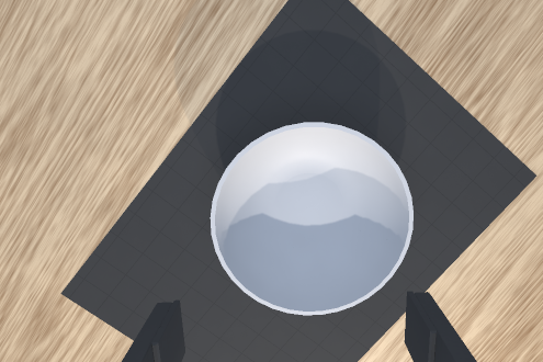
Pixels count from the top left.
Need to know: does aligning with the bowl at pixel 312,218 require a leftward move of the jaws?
nope
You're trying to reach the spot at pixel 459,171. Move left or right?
right
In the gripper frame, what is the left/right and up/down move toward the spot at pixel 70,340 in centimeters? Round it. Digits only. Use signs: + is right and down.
[-19, 13]
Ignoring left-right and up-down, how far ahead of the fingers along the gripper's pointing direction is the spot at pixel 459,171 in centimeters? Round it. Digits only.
16
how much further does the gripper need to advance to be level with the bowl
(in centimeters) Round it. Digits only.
15
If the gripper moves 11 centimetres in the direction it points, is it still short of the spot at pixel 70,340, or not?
yep
